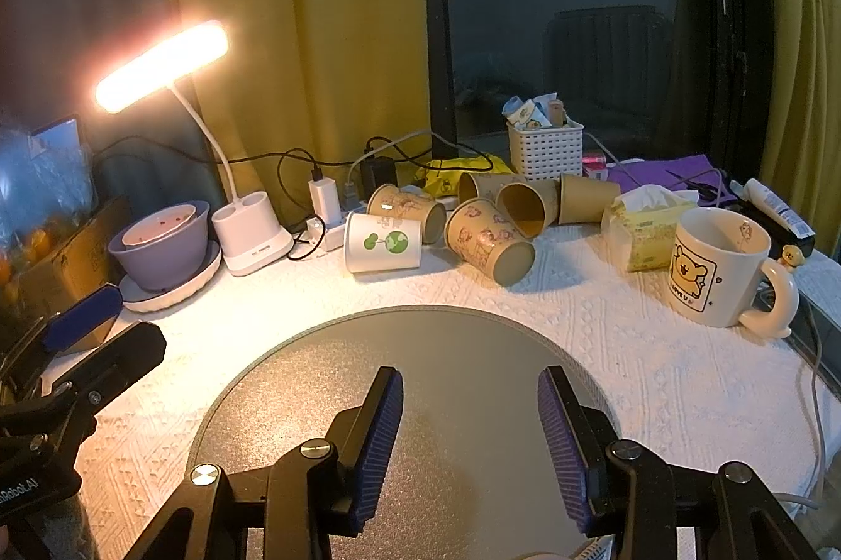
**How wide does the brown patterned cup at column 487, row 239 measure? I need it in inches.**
2.3

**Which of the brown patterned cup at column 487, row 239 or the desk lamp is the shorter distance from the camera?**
brown patterned cup

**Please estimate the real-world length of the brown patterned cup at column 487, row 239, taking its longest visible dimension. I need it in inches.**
4.0

